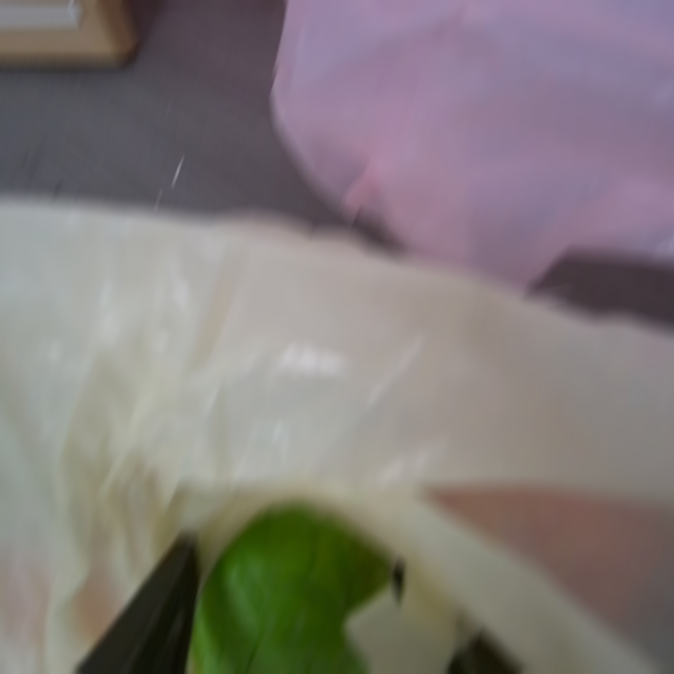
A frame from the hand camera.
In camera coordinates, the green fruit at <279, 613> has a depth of 8 cm.
